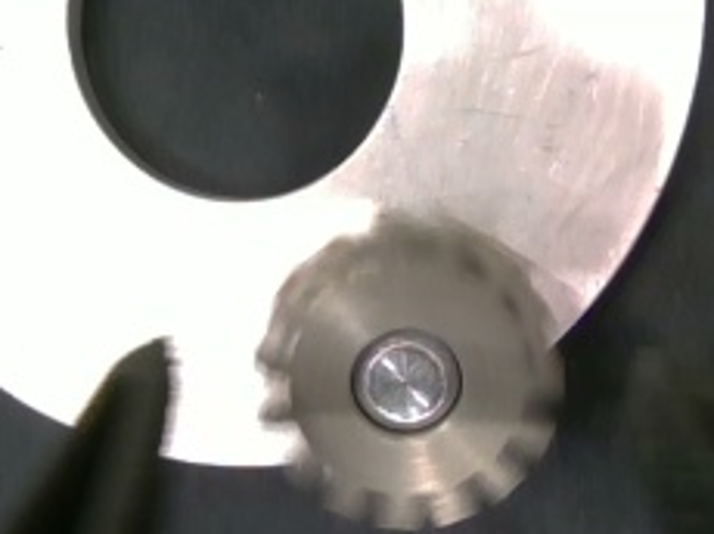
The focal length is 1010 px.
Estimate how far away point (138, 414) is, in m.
0.11
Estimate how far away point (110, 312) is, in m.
0.16
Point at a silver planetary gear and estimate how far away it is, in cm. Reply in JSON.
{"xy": [408, 361], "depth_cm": 12.7}
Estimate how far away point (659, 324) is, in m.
0.17
